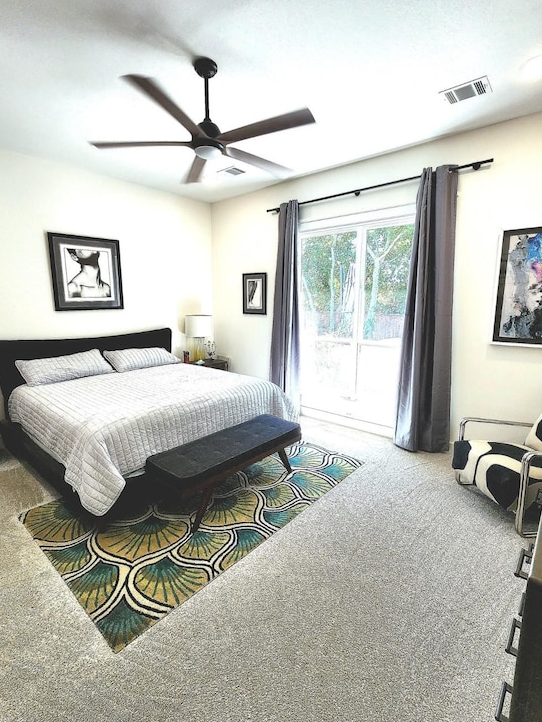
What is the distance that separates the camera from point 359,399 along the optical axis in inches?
163

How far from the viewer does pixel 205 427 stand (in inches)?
109

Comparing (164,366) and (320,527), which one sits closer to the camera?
(320,527)

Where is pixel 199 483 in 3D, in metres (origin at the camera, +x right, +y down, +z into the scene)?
(-0.44, 0.74, 2.14)

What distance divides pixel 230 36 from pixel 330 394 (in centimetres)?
348

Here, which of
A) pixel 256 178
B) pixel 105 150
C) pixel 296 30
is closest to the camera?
pixel 296 30

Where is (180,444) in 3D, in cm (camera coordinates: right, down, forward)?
(-67, 61, 258)

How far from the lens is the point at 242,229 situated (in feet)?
15.5

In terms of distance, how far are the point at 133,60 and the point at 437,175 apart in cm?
249

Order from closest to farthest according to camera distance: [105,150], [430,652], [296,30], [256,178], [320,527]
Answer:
1. [430,652]
2. [296,30]
3. [320,527]
4. [105,150]
5. [256,178]

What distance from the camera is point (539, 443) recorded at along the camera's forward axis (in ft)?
8.35

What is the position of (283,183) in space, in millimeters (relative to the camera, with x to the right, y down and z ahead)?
(151, -2169, 4220)

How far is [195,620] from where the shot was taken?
1.64 meters

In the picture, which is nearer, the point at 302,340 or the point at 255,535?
the point at 255,535

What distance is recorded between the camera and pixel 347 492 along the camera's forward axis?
2.69 meters

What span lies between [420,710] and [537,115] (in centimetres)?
371

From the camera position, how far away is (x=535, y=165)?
268 centimetres

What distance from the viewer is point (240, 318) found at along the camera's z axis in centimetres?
499

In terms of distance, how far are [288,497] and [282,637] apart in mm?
1085

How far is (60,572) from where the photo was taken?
1.90 m

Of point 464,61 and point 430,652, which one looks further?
point 464,61

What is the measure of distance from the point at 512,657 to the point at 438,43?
3.01 meters

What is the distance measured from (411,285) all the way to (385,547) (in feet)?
7.34
